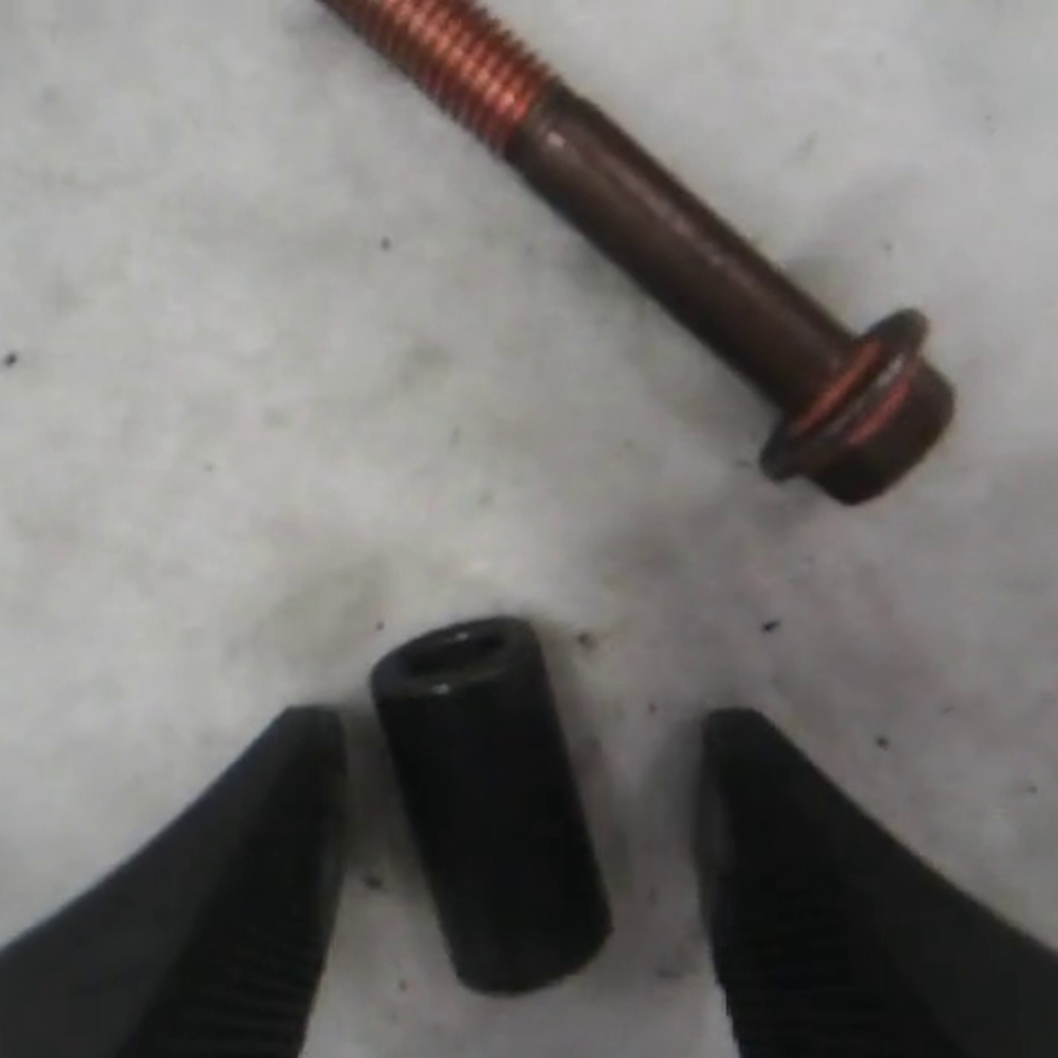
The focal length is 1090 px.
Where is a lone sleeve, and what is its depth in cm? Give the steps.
Pixel: (491, 805)
Edges: (444, 629), (547, 984)
Size in pixels = sqrt((547 - 444)^2 + (984 - 629)^2) = 370 px
Real size ≈ 3.8 cm
Distance from the camera = focal length * real size / size in pixels = 1090 * 3.8 / 370 = 11.2 cm
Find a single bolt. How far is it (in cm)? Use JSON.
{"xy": [709, 268], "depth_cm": 10.3}
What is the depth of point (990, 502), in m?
0.117
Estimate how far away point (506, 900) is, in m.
0.112
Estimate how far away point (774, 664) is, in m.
0.122
